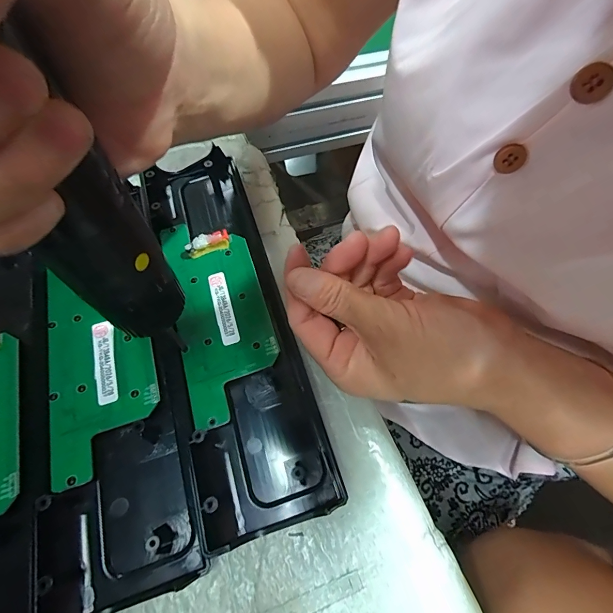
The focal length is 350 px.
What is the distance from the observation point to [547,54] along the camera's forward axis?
123mm

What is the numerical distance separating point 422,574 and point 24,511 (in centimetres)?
18.8

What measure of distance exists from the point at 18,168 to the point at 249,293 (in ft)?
0.492

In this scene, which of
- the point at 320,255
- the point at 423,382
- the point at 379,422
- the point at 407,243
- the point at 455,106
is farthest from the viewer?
the point at 320,255

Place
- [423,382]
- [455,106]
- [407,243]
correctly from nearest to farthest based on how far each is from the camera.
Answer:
[455,106]
[423,382]
[407,243]

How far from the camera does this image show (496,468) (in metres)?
0.302

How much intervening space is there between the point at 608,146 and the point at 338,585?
207 mm

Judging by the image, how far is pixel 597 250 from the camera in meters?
0.128

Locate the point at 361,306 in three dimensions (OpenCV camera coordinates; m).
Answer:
(0.026, 0.000, 0.165)

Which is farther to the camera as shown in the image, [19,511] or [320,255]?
[320,255]

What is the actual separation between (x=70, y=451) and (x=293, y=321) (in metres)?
0.128

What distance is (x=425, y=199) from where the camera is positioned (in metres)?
0.174

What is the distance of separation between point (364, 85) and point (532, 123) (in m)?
0.300

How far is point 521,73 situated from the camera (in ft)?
0.421

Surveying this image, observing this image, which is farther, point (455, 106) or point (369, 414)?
point (369, 414)

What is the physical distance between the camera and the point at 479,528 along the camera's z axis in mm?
337

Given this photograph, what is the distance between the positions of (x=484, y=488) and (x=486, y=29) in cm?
35.8

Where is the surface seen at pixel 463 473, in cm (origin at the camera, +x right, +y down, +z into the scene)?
(14.7, 15.6, 33.3)

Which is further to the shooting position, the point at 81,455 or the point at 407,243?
the point at 407,243

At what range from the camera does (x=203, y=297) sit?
8.70 inches

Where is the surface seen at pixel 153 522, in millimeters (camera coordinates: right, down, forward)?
(-74, 104, 171)

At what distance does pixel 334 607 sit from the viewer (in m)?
0.161

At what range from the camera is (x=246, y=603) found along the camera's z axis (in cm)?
16.2
